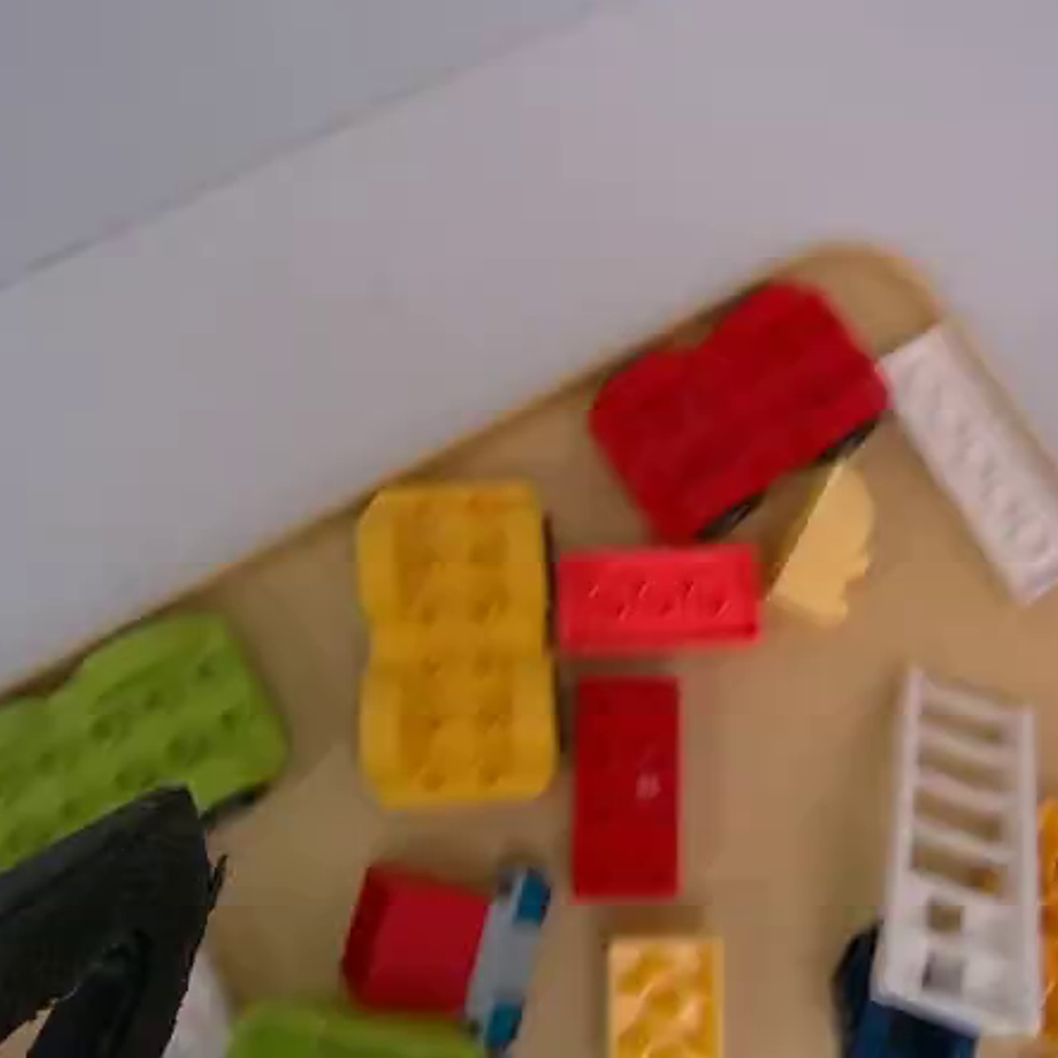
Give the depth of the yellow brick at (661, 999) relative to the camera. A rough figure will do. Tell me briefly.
Maybe 26 cm.
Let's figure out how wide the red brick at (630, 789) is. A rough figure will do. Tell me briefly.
My estimate is 3 cm.
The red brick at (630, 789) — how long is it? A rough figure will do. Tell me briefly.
I'd put the red brick at (630, 789) at 6 cm.
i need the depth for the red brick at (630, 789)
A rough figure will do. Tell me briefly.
That's 28 cm.
